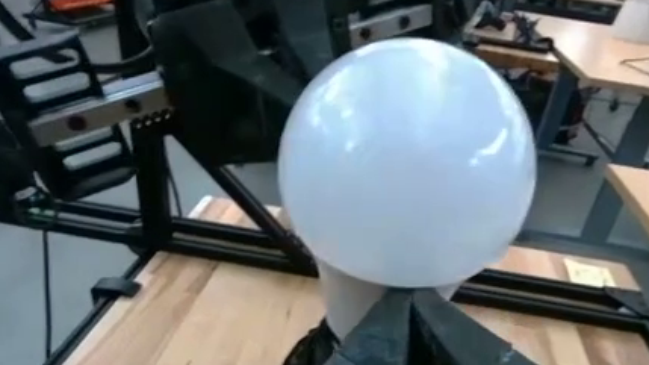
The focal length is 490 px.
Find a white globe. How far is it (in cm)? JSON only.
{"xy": [409, 143], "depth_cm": 10.0}
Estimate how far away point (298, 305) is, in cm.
65.6
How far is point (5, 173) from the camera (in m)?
0.687
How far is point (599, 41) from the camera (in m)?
2.116
